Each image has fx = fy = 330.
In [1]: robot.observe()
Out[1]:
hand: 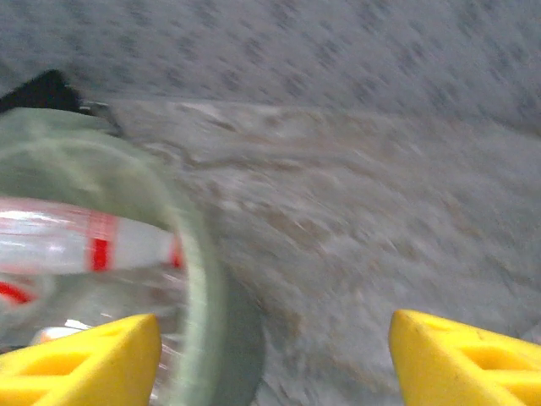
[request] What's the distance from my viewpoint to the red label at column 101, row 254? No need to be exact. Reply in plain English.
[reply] The distance from the camera to the red label at column 101, row 254 is 23 centimetres.
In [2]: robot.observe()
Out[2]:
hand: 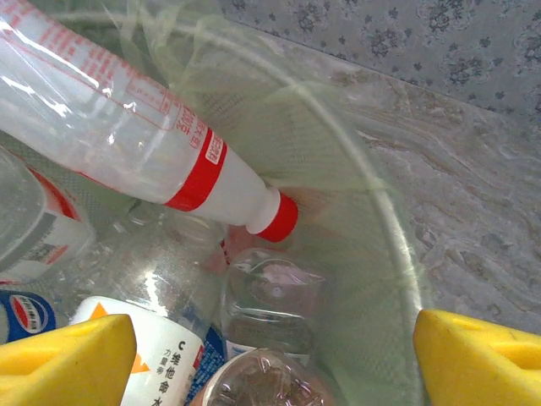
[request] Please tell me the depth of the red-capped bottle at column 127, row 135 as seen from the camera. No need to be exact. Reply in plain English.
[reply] The camera's distance to the red-capped bottle at column 127, row 135 comes out to 14 centimetres.
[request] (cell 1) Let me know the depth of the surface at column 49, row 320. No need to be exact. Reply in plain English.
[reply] The picture puts the surface at column 49, row 320 at a depth of 23 centimetres.
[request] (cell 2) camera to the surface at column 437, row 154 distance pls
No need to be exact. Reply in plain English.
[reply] Judging by eye, the surface at column 437, row 154 is 43 centimetres from the camera.
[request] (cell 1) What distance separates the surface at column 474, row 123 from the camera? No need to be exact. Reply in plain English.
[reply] The z-distance from the camera to the surface at column 474, row 123 is 50 centimetres.
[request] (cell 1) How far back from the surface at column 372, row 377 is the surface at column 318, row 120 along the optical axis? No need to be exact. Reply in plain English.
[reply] The surface at column 318, row 120 is more remote from the camera than the surface at column 372, row 377 by 18 centimetres.
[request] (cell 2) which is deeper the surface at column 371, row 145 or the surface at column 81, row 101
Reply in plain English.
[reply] Ranking the surface at column 371, row 145 and the surface at column 81, row 101 by depth, the farther comes out as the surface at column 371, row 145.
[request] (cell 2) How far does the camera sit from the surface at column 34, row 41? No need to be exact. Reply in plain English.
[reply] The distance from the camera to the surface at column 34, row 41 is 12 centimetres.
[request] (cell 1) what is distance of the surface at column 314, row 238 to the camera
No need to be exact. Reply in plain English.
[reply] The range from the camera to the surface at column 314, row 238 is 46 centimetres.
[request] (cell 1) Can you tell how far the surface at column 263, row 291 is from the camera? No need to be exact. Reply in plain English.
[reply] Judging by eye, the surface at column 263, row 291 is 44 centimetres from the camera.
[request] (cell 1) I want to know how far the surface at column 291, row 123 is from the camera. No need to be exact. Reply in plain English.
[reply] The surface at column 291, row 123 sits 56 centimetres from the camera.
